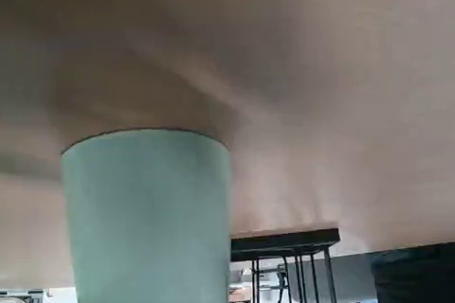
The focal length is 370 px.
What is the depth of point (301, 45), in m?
0.096
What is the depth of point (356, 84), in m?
0.117
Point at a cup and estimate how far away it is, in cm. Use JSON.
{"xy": [147, 244], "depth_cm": 12.6}
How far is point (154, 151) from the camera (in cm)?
13.3
